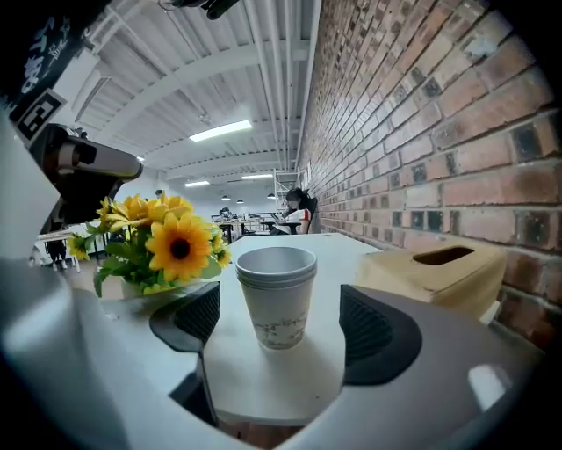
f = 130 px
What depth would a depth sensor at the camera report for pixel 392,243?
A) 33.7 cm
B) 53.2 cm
A
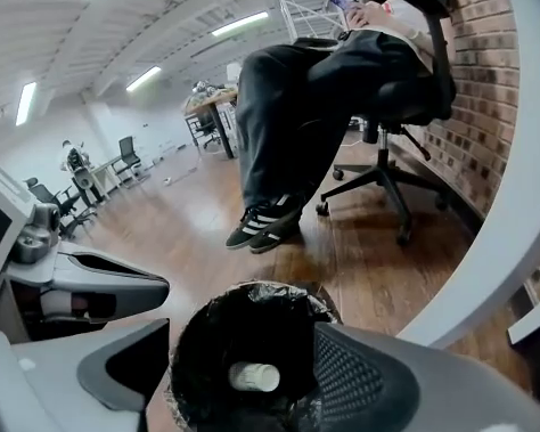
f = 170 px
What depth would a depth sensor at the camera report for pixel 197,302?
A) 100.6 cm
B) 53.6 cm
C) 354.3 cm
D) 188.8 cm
B
